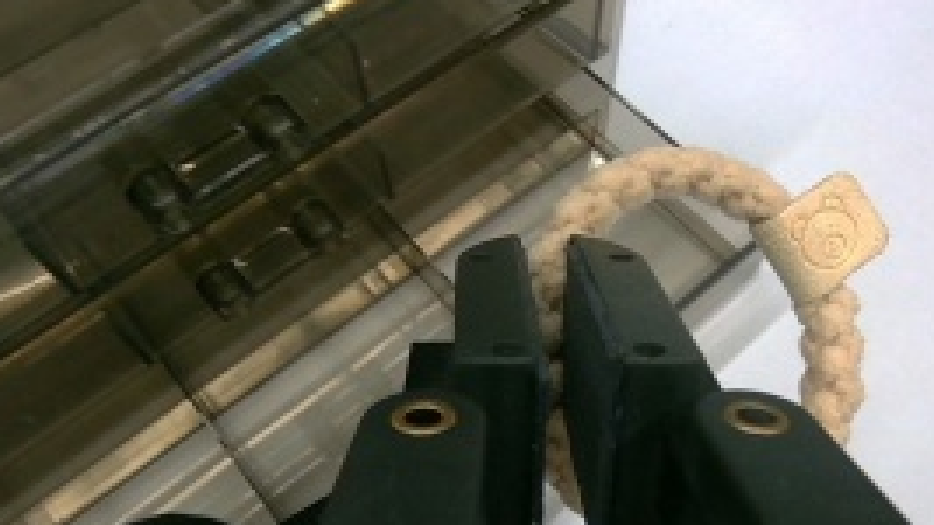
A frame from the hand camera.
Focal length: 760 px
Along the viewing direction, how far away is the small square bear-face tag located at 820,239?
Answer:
I'd estimate 105 mm.
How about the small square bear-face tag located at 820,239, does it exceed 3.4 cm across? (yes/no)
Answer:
no
